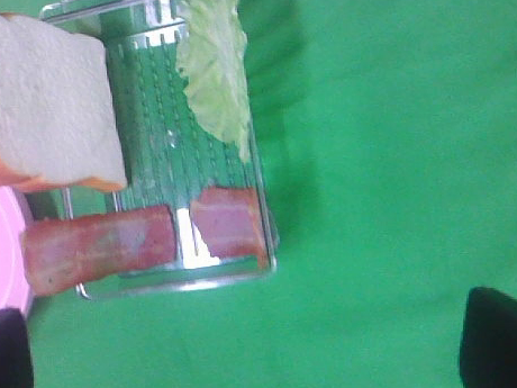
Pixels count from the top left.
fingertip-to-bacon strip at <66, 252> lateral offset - 101 mm left
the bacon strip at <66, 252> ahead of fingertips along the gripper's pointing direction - 219 mm
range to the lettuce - 372 mm
